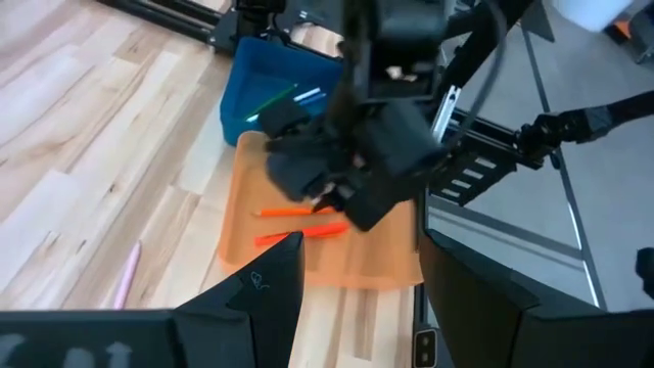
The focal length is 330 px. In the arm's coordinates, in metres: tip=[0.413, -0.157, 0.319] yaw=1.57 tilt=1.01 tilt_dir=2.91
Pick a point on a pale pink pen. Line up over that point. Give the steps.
Pale pink pen: at (133, 261)
Where the gripper would land: (238, 366)
Error right in the image: about -0.135 m
Error up in the image: about 0.102 m
Image right, in the arm's axes = (cos(yaw), sin(yaw)) = (cos(1.57), sin(1.57)) = (0.001, 1.000)
Image up, in the arm's axes = (-sin(yaw), cos(yaw)) = (-1.000, 0.001)
Move = error right * image right + error up * image up = -0.135 * (0.001, 1.000) + 0.102 * (-1.000, 0.001) = (-0.102, -0.135) m
New position = tip + move = (0.413, -0.157) + (-0.102, -0.135) = (0.311, -0.292) m
Distance to move = sqrt((-0.102)^2 + (-0.135)^2) = 0.169 m
Lined up to begin with (within 0.02 m)? 0.169 >= 0.02, so no
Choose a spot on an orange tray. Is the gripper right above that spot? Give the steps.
Orange tray: at (360, 260)
Where the gripper would land: (238, 366)
Error right in the image: about 0.145 m
Error up in the image: about 0.140 m
Image right, in the arm's axes = (cos(yaw), sin(yaw)) = (cos(1.57), sin(1.57)) = (0.001, 1.000)
Image up, in the arm's axes = (-sin(yaw), cos(yaw)) = (-1.000, 0.001)
Move = error right * image right + error up * image up = 0.145 * (0.001, 1.000) + 0.140 * (-1.000, 0.001) = (-0.140, 0.145) m
New position = tip + move = (0.413, -0.157) + (-0.140, 0.145) = (0.273, -0.012) m
Distance to move = sqrt((-0.140)^2 + 0.145^2) = 0.202 m
Lined up (within 0.02 m)? 0.202 >= 0.02, so no
